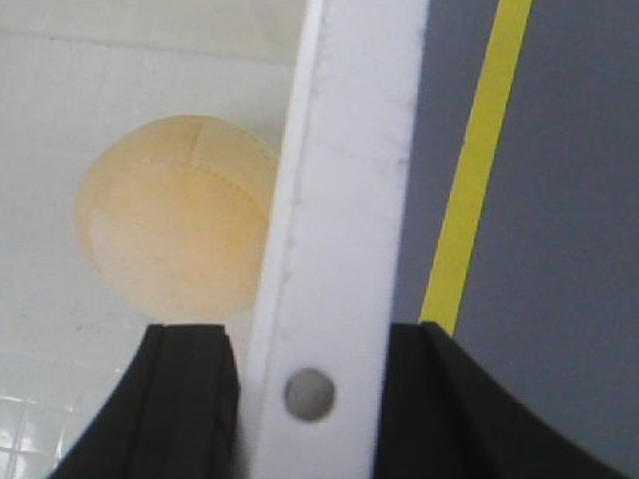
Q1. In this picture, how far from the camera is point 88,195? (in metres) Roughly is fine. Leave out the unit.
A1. 0.27

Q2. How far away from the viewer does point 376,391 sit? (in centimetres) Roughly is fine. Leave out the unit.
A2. 8

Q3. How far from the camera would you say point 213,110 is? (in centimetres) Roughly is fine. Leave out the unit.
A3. 34

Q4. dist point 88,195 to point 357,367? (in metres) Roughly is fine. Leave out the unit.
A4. 0.21

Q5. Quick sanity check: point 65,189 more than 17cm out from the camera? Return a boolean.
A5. true

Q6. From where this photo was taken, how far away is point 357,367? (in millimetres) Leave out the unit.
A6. 83

